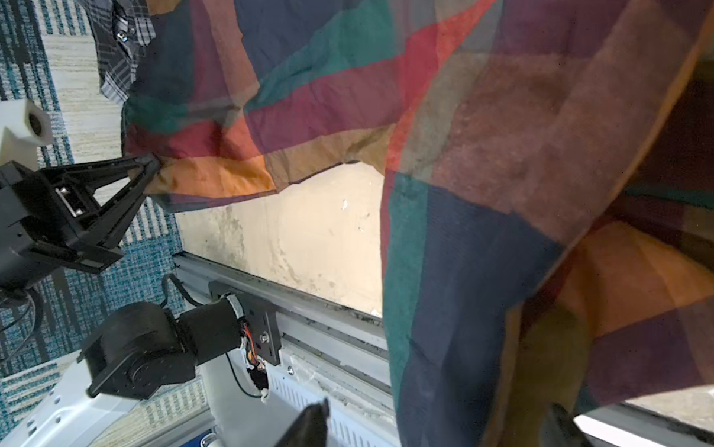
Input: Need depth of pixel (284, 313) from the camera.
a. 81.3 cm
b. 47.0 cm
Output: b.
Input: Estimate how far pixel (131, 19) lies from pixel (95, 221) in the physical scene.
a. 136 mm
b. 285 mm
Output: b.
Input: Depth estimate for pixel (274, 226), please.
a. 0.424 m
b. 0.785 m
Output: a.
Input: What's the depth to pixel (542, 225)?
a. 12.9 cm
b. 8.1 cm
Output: b.
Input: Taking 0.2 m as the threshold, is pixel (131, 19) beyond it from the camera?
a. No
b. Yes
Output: b.
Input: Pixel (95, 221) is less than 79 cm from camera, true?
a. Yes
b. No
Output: a.
